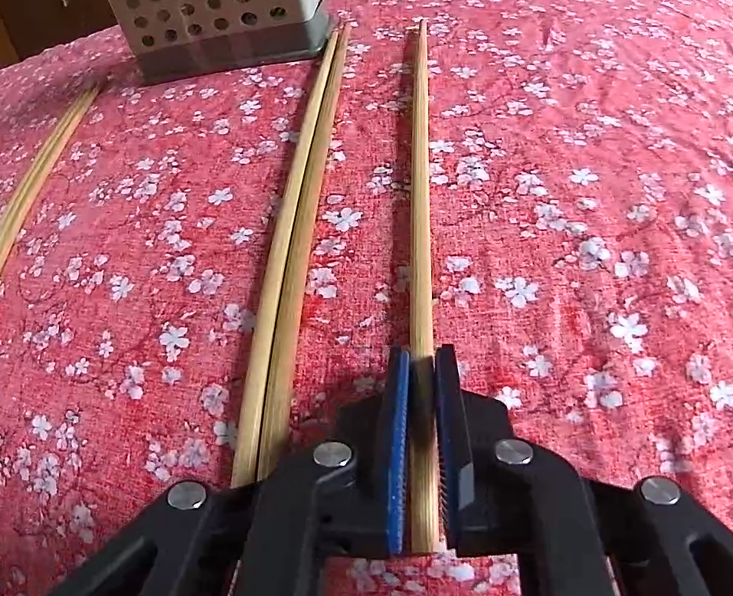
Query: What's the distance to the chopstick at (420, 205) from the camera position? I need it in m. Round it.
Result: 0.17
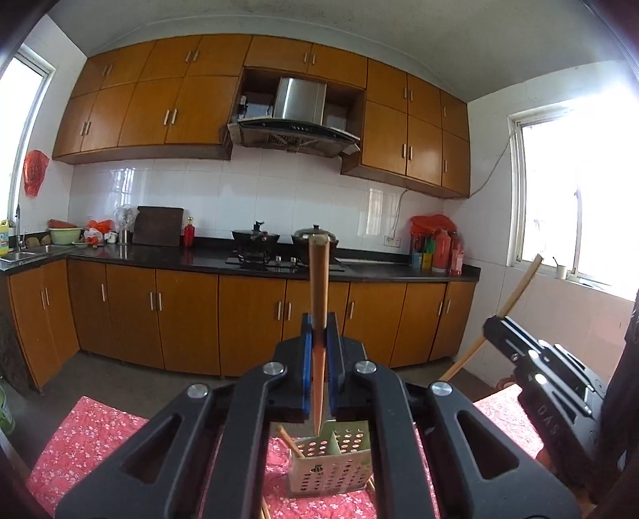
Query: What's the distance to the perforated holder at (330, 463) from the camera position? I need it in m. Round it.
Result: 0.24
